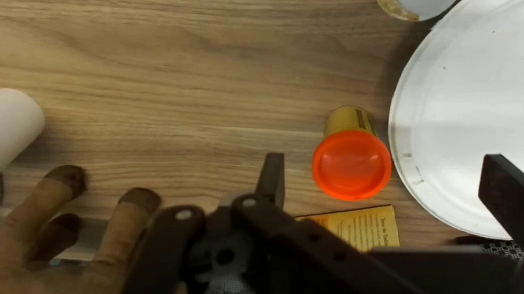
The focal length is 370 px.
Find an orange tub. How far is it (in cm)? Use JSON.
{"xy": [352, 164], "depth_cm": 23.0}
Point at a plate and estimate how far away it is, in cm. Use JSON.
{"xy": [509, 93], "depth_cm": 26.0}
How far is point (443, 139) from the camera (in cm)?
28.0
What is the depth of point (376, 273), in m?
0.077
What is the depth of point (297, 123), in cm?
28.5
